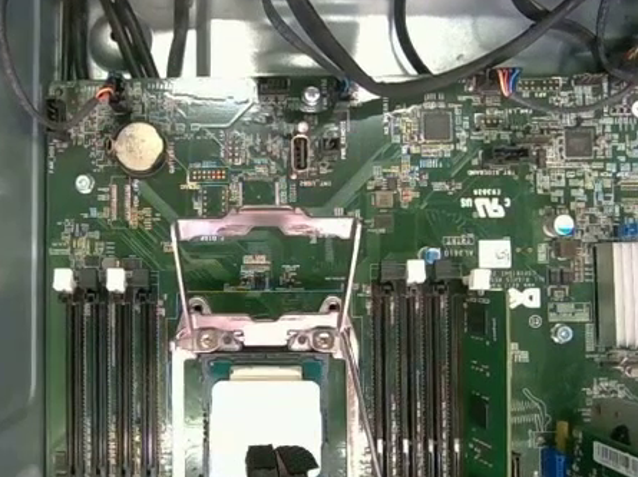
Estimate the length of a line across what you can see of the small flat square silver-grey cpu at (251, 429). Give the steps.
Real span ≈ 4.4 cm
Edges: (208, 429), (321, 429)
Apparent span = 321 - 208 = 113 px
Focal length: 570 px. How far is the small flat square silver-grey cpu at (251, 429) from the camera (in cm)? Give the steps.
Distance = focal length × real span / apparent span = 570 × 4.4 / 113 = 22.2 cm
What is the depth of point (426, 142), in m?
0.23
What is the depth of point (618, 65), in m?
0.23
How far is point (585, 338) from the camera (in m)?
0.23
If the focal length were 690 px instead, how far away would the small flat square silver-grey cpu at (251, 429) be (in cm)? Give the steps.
Distance = focal length × real span / apparent span = 690 × 4.4 / 113 = 26.9 cm
